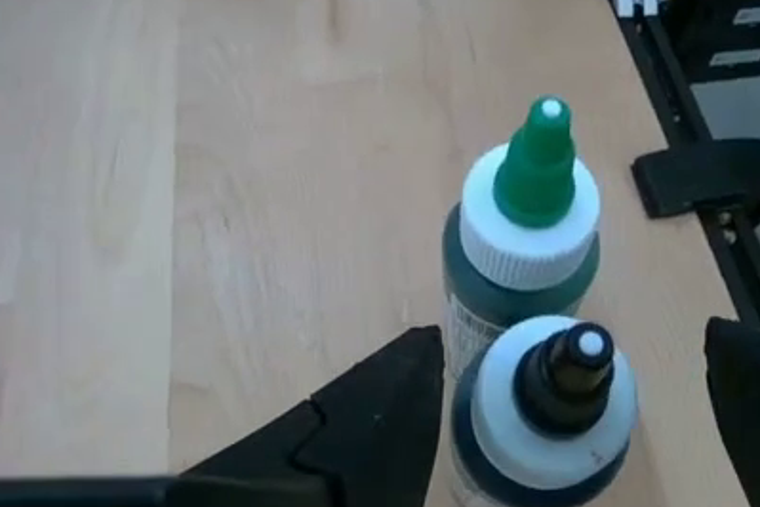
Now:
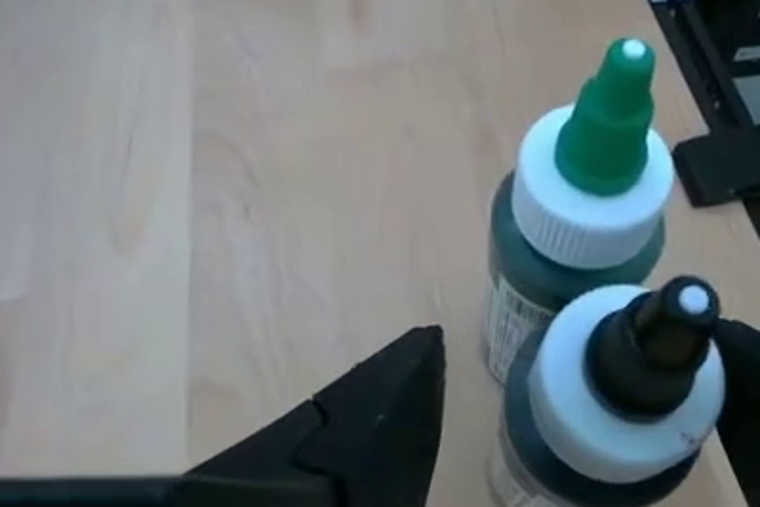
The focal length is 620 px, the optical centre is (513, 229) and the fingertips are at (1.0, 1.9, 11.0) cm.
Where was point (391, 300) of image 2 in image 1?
[362, 306]
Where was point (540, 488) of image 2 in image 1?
[478, 493]
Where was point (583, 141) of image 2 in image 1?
[514, 184]
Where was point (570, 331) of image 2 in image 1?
[500, 352]
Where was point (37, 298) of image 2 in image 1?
[25, 304]
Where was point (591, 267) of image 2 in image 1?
[528, 289]
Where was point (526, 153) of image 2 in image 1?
[468, 190]
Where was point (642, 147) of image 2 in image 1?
[568, 187]
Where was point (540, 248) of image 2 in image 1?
[482, 272]
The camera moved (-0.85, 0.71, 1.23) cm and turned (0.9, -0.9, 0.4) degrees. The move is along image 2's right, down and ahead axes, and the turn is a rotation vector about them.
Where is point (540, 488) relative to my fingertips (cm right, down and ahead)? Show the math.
In image 1: (478, 493)
Lens distortion: small
Corrected for the turn = (478, 493) rotated by (-0.9, 0.9, -0.4) degrees = (489, 505)
Shift in x = 489 - 540 = -51 px
Pixels from centre = 489 - 513 = -24 px
Depth = (focal length · move right - pixels from centre · move ahead) / shift = (620 · (-0.85) - (-24) · 1.23) / (-51) = (-527 - (-29.52)) / (-51) = -497.48 / (-51) = 9.8 cm
Right of the camera = (x - centre x) · depth / focal length = (540 - 513) · 9.8 / 620 = 0.4 cm
Down from the camera = (y - centre y) · depth / focal length = (488 - 229) · 9.8 / 620 = 4.1 cm
From the fingertips = (right, down, depth) - fingertips = (0.4, 4.1, 9.8) - (1.0, 1.9, 11.0) = (-0.6, 2.2, -1.2) cm
Would the fingertips close on that exact spot? maybe
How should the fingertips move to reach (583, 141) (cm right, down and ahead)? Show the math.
In image 1: (514, 184)
Lens distortion: small
Corrected for the turn = (514, 184) rotated by (-0.9, 0.9, -0.4) degrees = (523, 194)
Shift in x = 523 - 583 = -60 px
Pixels from centre = 523 - 513 = 10 px
Depth = (focal length · move right - pixels from centre · move ahead) / shift = (620 · (-0.85) - 10 · 1.23) / (-60) = (-527 - 12.3) / (-60) = -539.3 / (-60) = 9.0 cm
Right of the camera = (x - centre x) · depth / focal length = (583 - 513) · 9.0 / 620 = 1.0 cm
Down from the camera = (y - centre y) · depth / focal length = (141 - 229) · 9.0 / 620 = -1.3 cm
From the fingertips = (right, down, depth) - fingertips = (1.0, -1.3, 9.0) - (1.0, 1.9, 11.0) = (0.0, -3.2, -2.0) cm
Would the fingertips close on that exact spot? no
